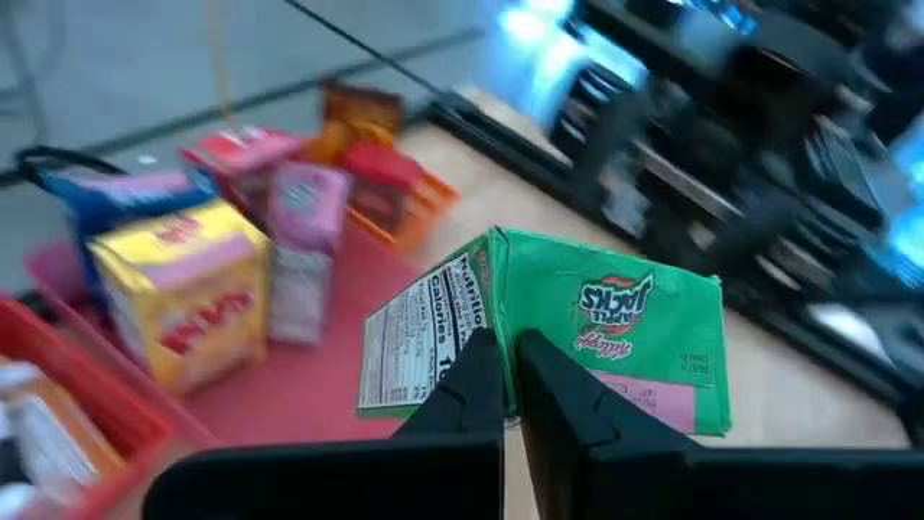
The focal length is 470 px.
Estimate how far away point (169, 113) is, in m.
1.745
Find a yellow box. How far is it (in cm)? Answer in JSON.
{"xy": [184, 260], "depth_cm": 24.0}
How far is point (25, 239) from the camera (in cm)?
120.6
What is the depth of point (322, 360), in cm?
36.5
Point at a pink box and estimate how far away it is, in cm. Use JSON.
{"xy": [309, 192], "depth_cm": 30.5}
